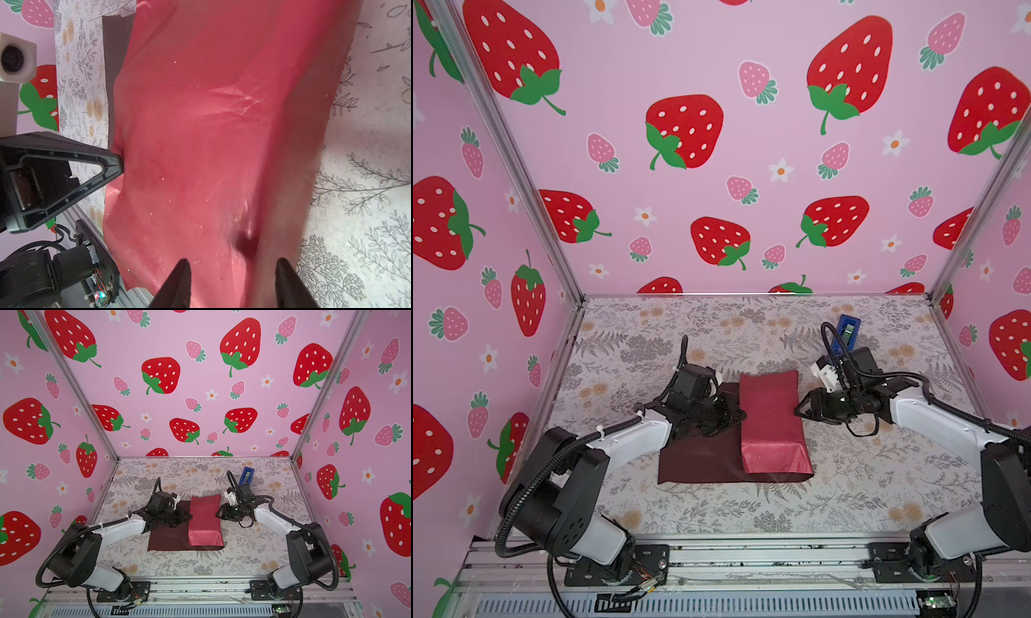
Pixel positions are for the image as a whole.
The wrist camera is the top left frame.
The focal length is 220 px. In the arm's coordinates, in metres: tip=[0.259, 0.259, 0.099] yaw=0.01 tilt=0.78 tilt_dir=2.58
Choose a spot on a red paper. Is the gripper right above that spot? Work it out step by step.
Red paper: at (212, 127)
Going straight down, the gripper lands at: (255, 253)
Gap right in the image ~ -0.023 m
Gap up in the image ~ 0.058 m
Image right, in the arm's axes = (cos(yaw), sin(yaw)) = (cos(0.01), sin(0.01)) = (1.000, 0.010)
Image up, in the arm's axes = (-sin(yaw), cos(yaw)) = (-0.010, 1.000)
Move = gap right * image right + gap up * image up = -0.023 * (1.000, 0.010) + 0.058 * (-0.010, 1.000) = (-0.024, 0.058) m
New position = tip + move = (0.259, 0.259) + (-0.024, 0.058) = (0.235, 0.317) m
Distance to move = sqrt((-0.024)**2 + 0.058**2) = 0.063 m
Lined up (within 0.02 m)? 0.063 >= 0.02, so no
